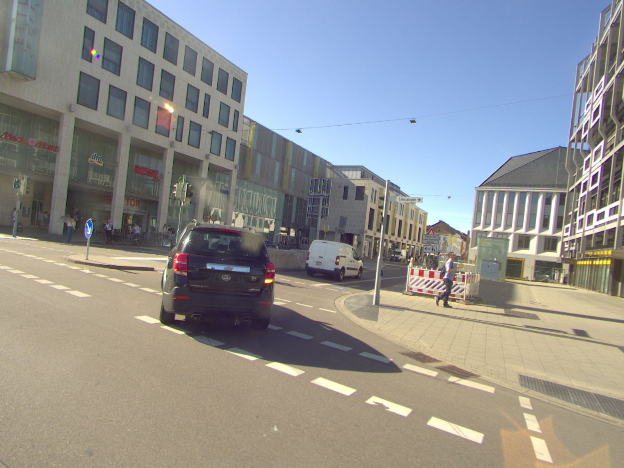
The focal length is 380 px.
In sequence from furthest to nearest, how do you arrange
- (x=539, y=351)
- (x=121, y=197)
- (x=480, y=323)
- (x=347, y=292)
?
(x=121, y=197) → (x=347, y=292) → (x=480, y=323) → (x=539, y=351)

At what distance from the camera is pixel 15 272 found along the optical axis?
8856 millimetres

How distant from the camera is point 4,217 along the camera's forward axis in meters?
31.5

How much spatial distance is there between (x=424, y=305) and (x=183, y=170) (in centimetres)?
3806

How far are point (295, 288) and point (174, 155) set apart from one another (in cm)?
3250

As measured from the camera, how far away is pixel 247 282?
5.65 meters

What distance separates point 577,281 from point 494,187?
21351 mm

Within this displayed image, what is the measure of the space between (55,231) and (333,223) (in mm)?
50425

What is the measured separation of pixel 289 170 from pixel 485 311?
54.8 metres

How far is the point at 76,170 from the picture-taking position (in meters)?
33.8

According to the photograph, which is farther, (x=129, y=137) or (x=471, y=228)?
(x=471, y=228)

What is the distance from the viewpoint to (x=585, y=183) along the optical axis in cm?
2821

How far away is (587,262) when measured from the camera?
40.8 metres

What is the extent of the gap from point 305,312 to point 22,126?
32.6m

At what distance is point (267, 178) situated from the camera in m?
59.7

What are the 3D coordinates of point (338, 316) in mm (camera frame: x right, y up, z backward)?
(613, -1892, -9087)

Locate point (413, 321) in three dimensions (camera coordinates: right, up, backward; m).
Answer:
(2.50, -2.10, -9.58)

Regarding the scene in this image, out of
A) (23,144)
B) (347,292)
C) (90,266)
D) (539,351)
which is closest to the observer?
(539,351)

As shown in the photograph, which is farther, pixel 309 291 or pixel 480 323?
pixel 309 291

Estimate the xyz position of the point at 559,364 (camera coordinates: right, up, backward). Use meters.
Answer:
(4.41, -2.24, -6.99)

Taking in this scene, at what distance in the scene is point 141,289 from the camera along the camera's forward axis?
9132 mm

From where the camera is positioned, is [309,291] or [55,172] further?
[55,172]

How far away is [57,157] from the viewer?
29.6 m
